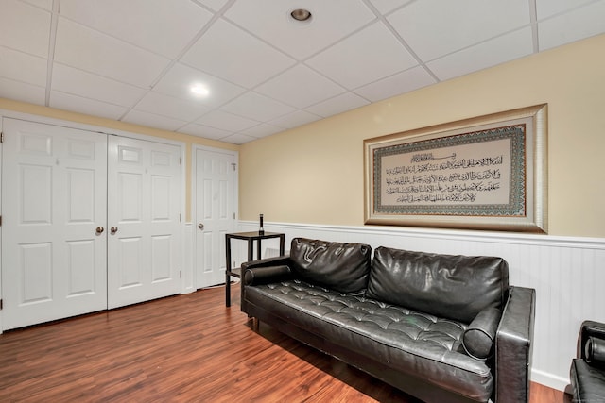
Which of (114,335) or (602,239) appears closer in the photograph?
(602,239)

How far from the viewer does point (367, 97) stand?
2668 millimetres

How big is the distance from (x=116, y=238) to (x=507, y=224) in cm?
410

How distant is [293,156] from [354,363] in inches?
104

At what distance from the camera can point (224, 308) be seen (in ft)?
10.9

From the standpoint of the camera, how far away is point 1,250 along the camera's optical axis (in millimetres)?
2654

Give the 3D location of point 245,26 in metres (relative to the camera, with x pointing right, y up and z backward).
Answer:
(-0.35, 1.06, -1.63)

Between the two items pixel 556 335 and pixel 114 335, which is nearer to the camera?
pixel 556 335

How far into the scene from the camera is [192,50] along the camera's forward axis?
73.0 inches

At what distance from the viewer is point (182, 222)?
3.91m

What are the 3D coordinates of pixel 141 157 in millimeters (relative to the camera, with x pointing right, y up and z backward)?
(-2135, 588, -3551)

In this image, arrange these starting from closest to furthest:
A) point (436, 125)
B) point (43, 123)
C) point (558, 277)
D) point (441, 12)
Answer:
1. point (441, 12)
2. point (558, 277)
3. point (436, 125)
4. point (43, 123)

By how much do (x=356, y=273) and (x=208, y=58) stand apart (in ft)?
7.12

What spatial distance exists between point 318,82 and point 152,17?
1281 millimetres

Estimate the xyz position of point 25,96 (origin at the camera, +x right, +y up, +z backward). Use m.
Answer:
(-2.71, 1.03, -2.62)

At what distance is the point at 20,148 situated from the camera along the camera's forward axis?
9.05 feet

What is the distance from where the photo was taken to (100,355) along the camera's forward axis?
2273 millimetres

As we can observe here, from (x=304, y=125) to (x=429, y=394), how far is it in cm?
301

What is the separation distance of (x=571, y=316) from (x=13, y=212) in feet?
15.9

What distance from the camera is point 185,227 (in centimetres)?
394

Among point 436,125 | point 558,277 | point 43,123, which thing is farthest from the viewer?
point 43,123

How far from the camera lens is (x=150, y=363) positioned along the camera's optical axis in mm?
2146

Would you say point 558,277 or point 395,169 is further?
point 395,169
